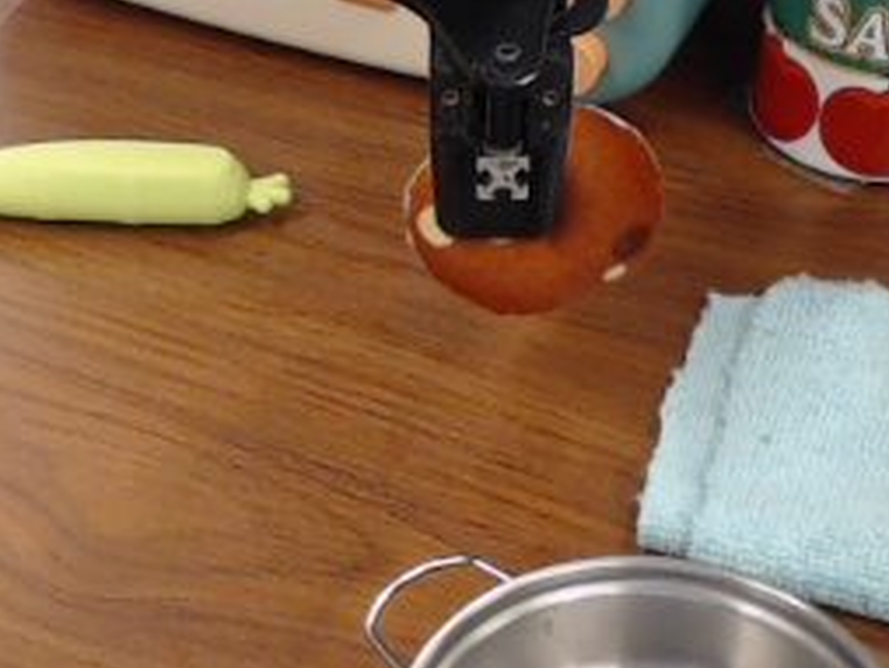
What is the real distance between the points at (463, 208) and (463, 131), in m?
0.03
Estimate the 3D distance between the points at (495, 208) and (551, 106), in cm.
3.4
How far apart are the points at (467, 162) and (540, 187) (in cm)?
1.6
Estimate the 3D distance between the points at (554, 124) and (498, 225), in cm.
3.5
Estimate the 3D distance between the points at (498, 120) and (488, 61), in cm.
1.2
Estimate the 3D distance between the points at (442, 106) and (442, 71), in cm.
0.8
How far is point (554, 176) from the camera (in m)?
0.44
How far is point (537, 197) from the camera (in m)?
0.45
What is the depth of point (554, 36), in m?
0.46
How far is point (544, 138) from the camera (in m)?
0.43
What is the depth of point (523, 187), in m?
0.41
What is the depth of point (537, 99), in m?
0.43
